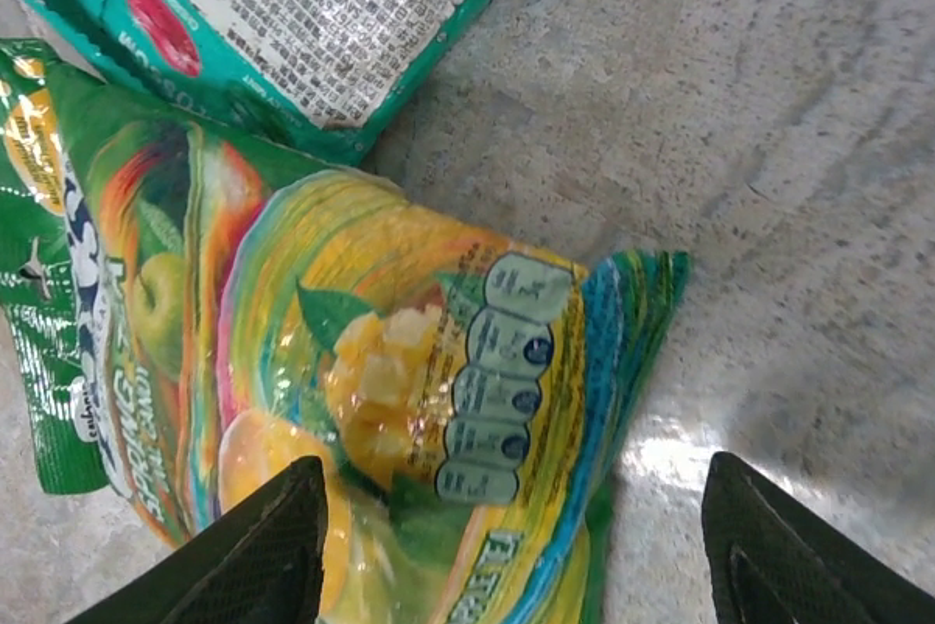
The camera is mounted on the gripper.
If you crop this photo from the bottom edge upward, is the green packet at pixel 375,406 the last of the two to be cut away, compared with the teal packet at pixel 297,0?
no
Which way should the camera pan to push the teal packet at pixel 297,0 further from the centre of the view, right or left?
right
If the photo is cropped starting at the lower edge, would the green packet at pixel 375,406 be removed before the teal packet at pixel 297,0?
yes
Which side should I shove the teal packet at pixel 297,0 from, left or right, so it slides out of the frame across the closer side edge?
right
